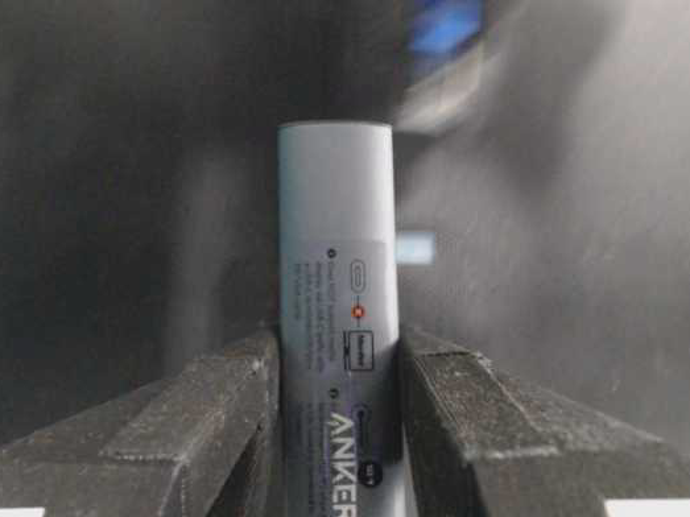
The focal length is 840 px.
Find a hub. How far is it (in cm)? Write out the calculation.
Pixel: (339, 252)
Edge pixels: (281, 363), (393, 360)
Span in pixels = sqrt((393 - 281)^2 + (363 - 360)^2) = 112 px
Real span: about 1.9 cm
Distance = focal length * real span / span in pixels = 840 * 1.9 / 112 = 14.2 cm
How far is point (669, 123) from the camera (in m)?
0.21
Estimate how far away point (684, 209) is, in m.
0.21
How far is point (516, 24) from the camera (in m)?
0.21
